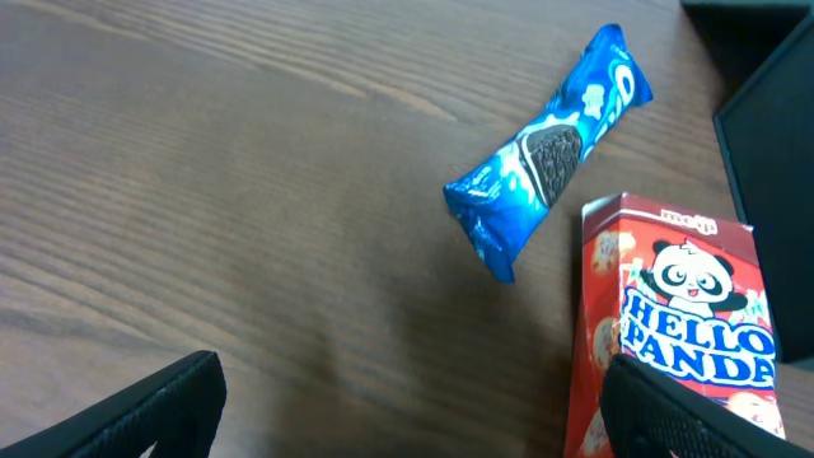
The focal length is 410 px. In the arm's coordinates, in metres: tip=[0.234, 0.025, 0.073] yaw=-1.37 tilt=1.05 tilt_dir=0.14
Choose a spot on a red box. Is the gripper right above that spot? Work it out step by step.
Red box: pixel (674, 319)
Spot straight below the gripper: (385, 430)
Error right in the picture ≈ 0.106 m
Error up in the picture ≈ 0.034 m
Picture right, in the arm's axes = (cos(yaw), sin(yaw)) = (cos(-1.37), sin(-1.37)) = (0.199, -0.980)
Picture up, in the arm's axes = (-sin(yaw), cos(yaw)) = (0.980, 0.199)
Move = error right · picture right + error up · picture up = 0.106 · (0.199, -0.980) + 0.034 · (0.980, 0.199) = (0.054, -0.097) m
Target = tip + move = (0.234, 0.025) + (0.054, -0.097) = (0.288, -0.072) m
Distance to move = √(0.054² + (-0.097)²) = 0.111 m
Lined up (within 0.02 m)? 0.111 ≥ 0.02, so no
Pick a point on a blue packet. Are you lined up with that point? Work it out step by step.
Blue packet: pixel (547, 146)
Spot straight below the gripper: (385, 430)
Error right in the picture ≈ 0.071 m
Error up in the picture ≈ 0.120 m
Picture right, in the arm's axes = (cos(yaw), sin(yaw)) = (cos(-1.37), sin(-1.37)) = (0.199, -0.980)
Picture up, in the arm's axes = (-sin(yaw), cos(yaw)) = (0.980, 0.199)
Move = error right · picture right + error up · picture up = 0.071 · (0.199, -0.980) + 0.120 · (0.980, 0.199) = (0.132, -0.046) m
Target = tip + move = (0.234, 0.025) + (0.132, -0.046) = (0.366, -0.021) m
Distance to move = √(0.132² + (-0.046)²) = 0.140 m
Lined up (within 0.02 m)? 0.140 ≥ 0.02, so no
